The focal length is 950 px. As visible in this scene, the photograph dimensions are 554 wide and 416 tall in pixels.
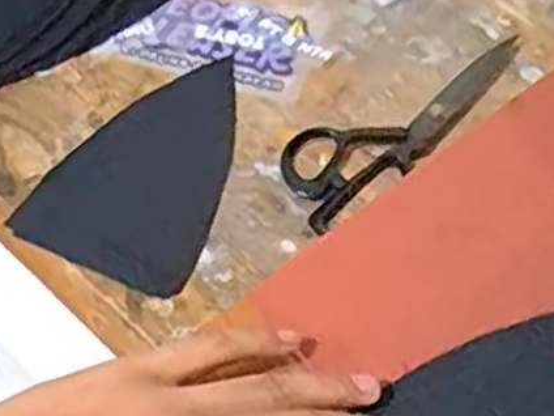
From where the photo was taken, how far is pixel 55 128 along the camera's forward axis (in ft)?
2.02

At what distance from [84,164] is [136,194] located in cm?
4.3

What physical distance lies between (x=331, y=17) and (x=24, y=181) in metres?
0.26

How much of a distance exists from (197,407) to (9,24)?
429 millimetres

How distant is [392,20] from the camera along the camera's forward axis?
0.71 metres

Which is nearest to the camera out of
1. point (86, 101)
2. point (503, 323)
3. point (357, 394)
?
point (357, 394)

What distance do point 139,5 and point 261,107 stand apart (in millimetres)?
125

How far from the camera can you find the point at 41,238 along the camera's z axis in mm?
565

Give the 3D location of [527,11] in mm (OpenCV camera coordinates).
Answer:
(184, -145, 734)

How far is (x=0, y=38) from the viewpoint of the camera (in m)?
0.66

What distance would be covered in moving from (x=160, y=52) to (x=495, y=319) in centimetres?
34.4

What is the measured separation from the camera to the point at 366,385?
0.37 meters

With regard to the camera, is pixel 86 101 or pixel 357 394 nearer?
pixel 357 394

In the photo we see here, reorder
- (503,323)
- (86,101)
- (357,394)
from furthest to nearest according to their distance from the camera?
(86,101), (503,323), (357,394)

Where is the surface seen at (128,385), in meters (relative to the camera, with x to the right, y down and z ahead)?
(-0.052, 0.062, 0.330)

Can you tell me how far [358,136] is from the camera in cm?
63.4

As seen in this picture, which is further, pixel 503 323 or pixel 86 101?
pixel 86 101

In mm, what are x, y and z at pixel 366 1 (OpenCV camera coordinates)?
(64, -151, 717)

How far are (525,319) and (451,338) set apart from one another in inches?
1.35

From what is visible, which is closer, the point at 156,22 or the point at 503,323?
the point at 503,323

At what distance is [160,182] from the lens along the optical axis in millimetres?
596

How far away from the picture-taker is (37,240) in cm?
56.5

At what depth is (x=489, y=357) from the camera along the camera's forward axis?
403mm
